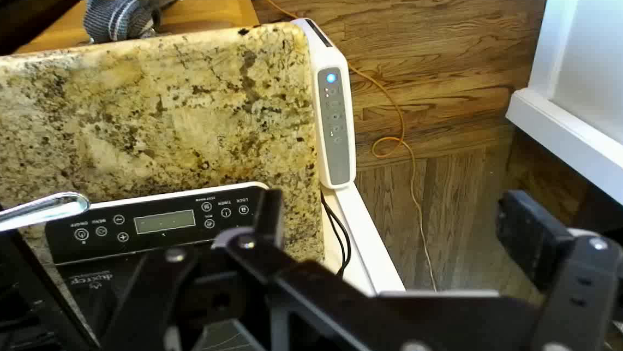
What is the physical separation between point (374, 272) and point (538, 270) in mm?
924

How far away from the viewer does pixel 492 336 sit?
0.084 metres

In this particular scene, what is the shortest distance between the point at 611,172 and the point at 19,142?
1.770 metres

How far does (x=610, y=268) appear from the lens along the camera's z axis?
104 millimetres

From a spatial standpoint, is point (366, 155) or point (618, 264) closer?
point (618, 264)

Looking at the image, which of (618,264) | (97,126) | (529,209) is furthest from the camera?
(97,126)

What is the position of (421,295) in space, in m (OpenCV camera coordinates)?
(0.027, 0.029, 0.098)

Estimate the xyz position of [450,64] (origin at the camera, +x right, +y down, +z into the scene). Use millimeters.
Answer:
(607, -485, 1738)

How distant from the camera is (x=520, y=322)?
0.286ft

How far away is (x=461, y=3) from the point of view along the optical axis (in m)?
1.595

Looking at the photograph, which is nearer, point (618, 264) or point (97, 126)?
point (618, 264)

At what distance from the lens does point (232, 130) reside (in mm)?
567

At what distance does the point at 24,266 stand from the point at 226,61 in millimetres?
416

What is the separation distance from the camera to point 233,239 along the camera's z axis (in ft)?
0.390

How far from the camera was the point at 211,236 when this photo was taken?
0.606 m

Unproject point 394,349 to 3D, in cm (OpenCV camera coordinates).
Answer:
(1.4, 3.0, 7.0)

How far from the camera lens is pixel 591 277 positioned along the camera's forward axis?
93 mm

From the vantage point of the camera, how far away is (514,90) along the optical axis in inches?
73.80

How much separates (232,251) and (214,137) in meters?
0.477

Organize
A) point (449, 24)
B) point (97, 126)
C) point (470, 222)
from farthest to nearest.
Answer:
point (470, 222) → point (449, 24) → point (97, 126)

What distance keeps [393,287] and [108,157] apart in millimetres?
714

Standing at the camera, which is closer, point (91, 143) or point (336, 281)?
point (336, 281)

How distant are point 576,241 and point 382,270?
94.6 cm
